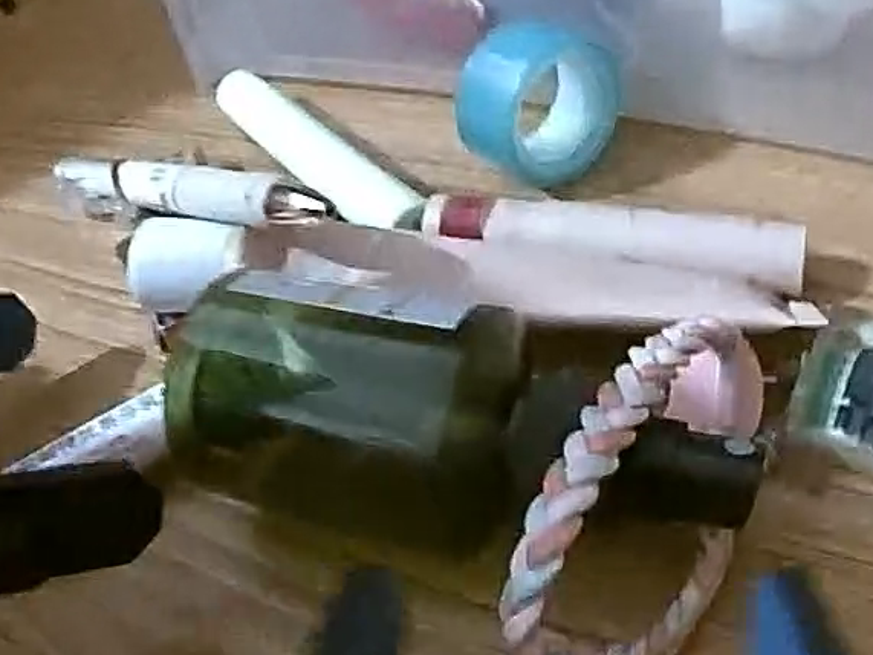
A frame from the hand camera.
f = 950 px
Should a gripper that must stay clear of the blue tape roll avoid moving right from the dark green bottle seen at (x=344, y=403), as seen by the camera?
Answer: Yes.
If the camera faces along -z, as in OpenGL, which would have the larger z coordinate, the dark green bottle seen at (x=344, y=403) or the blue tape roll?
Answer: The dark green bottle.
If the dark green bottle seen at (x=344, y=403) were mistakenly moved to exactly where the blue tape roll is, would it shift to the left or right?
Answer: Right.
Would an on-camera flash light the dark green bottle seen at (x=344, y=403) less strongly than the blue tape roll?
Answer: No.
